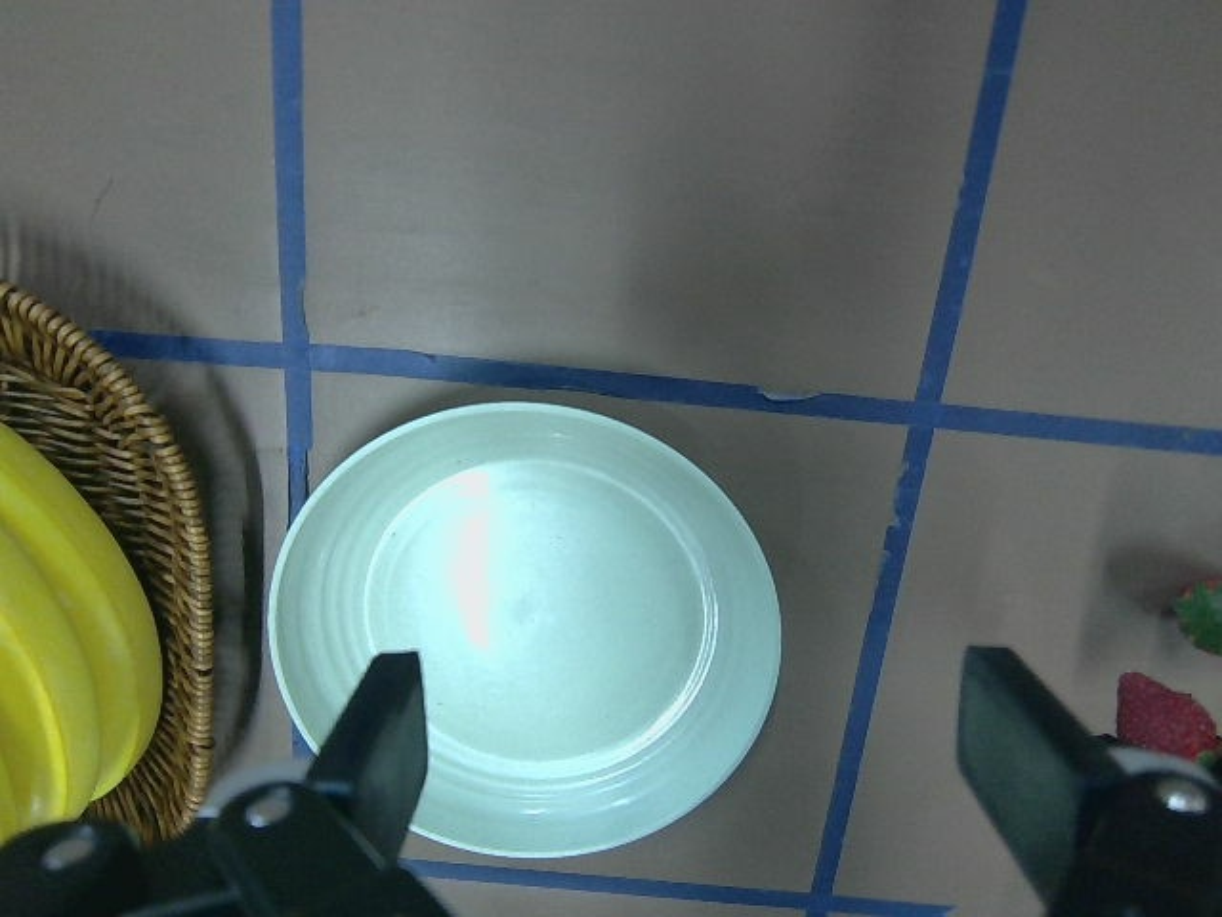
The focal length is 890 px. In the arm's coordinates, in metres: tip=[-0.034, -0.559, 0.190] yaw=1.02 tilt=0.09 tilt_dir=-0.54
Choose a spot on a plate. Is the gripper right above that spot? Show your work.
Plate: pixel (579, 587)
Where the gripper would land: (666, 412)
Gap right in the image ≈ -0.035 m
Gap up in the image ≈ -0.071 m
Image right, in the arm's axes = (cos(yaw), sin(yaw)) = (cos(1.02), sin(1.02)) = (0.523, 0.852)
Image up, in the arm's axes = (-sin(yaw), cos(yaw)) = (-0.852, 0.523)
Move = gap right × image right + gap up × image up = -0.035 × (0.523, 0.852) + (-0.071) × (-0.852, 0.523) = (0.042, -0.067) m
Goal = tip + move = (-0.034, -0.559) + (0.042, -0.067) = (0.008, -0.626) m
Distance to move = √(0.042² + (-0.067)²) = 0.079 m
Lined up (within 0.02 m)? 0.079 ≥ 0.02, so no
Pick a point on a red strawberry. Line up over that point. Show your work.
Red strawberry: pixel (1159, 717)
Where the gripper would land: (666, 412)
Gap right in the image ≈ 0.169 m
Gap up in the image ≈ -0.096 m
Image right, in the arm's axes = (cos(yaw), sin(yaw)) = (cos(1.02), sin(1.02)) = (0.523, 0.852)
Image up, in the arm's axes = (-sin(yaw), cos(yaw)) = (-0.852, 0.523)
Move = gap right × image right + gap up × image up = 0.169 × (0.523, 0.852) + (-0.096) × (-0.852, 0.523) = (0.170, 0.094) m
Goal = tip + move = (-0.034, -0.559) + (0.170, 0.094) = (0.136, -0.465) m
Distance to move = √(0.170² + 0.094²) = 0.194 m
Lined up before the move (within 0.02 m)? 0.194 ≥ 0.02, so no
